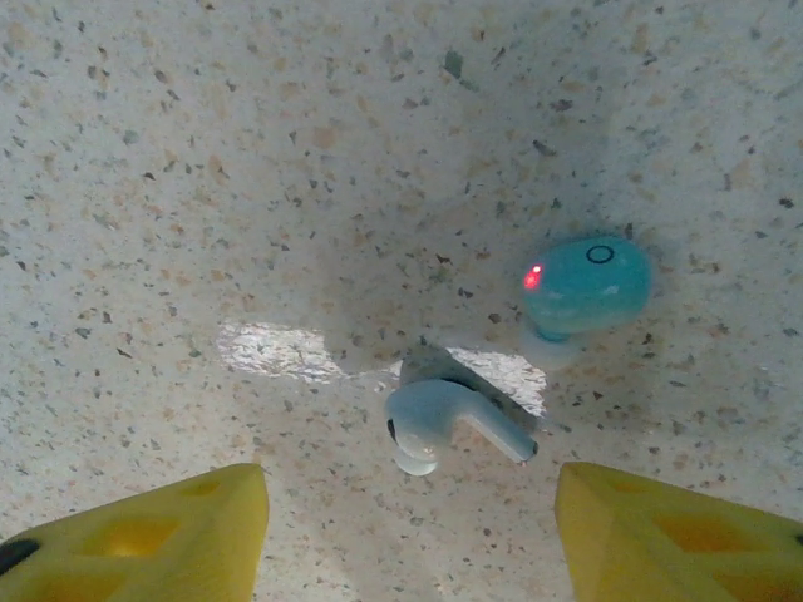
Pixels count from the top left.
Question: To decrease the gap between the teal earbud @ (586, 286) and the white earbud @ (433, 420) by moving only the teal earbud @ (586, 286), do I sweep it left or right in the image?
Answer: left

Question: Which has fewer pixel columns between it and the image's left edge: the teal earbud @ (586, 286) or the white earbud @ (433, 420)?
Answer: the white earbud

